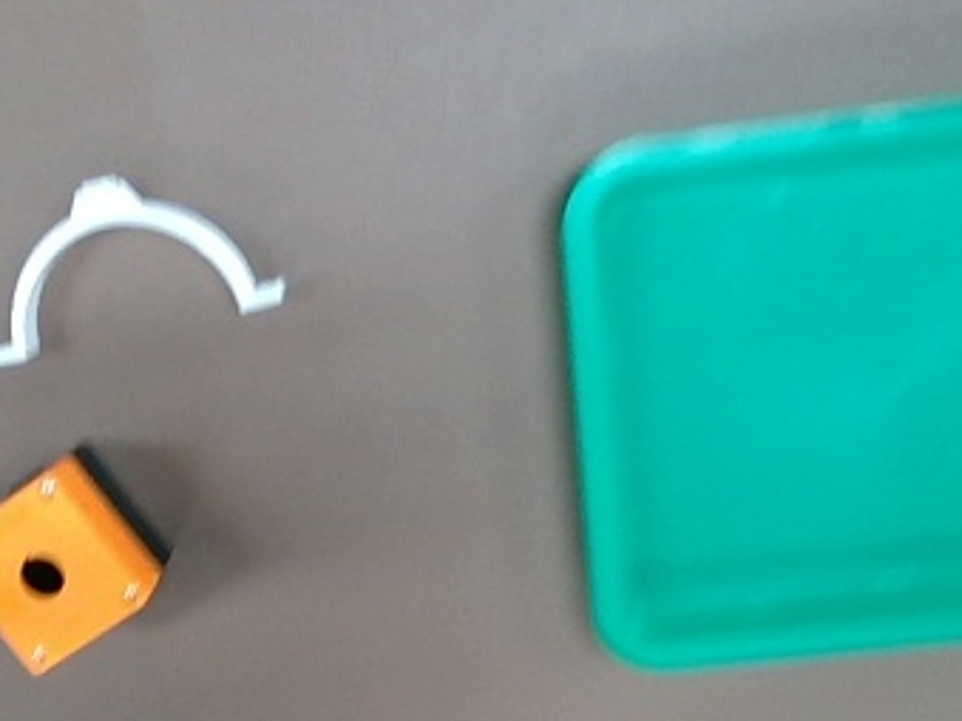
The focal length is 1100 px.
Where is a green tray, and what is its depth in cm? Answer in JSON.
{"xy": [923, 364], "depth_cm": 54.8}
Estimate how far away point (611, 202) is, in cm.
51.9
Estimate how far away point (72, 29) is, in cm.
51.9
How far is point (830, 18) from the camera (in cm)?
50.7
